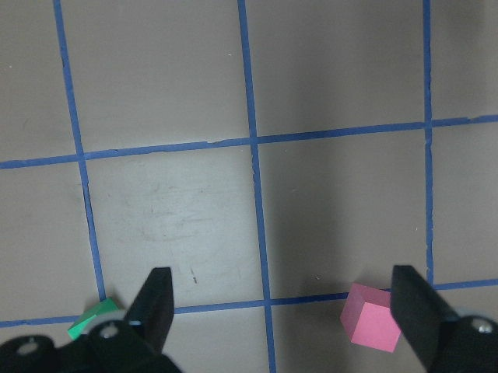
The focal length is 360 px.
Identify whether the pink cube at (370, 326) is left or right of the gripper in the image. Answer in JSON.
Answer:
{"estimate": "right"}
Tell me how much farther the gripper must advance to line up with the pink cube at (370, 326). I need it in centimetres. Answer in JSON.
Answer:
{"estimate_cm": 29.1}
